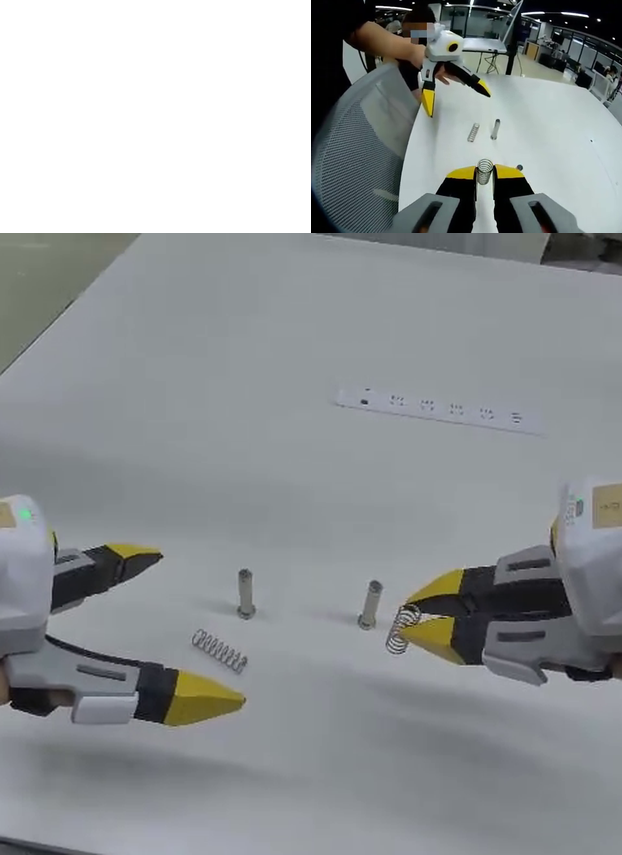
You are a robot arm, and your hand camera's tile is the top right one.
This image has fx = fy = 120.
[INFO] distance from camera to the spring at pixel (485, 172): 4.7 inches
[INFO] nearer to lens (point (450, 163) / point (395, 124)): Point (450, 163)
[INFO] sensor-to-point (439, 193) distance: 2.6 inches
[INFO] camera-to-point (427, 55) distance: 9.3 inches
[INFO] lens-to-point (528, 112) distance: 15.0 inches
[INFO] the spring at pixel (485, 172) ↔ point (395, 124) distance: 10.4 inches
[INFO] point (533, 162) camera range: 9.4 inches
